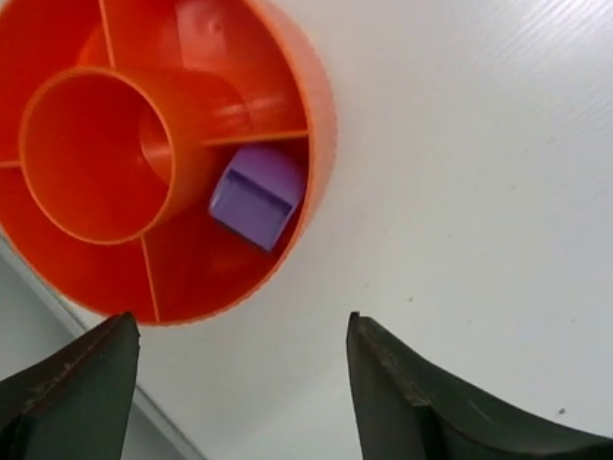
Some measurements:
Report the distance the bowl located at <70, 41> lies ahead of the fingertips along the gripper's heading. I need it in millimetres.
The approach depth from the fingertips to the bowl located at <70, 41> is about 151 mm.
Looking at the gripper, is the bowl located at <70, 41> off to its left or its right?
The bowl located at <70, 41> is positioned to the gripper's left.
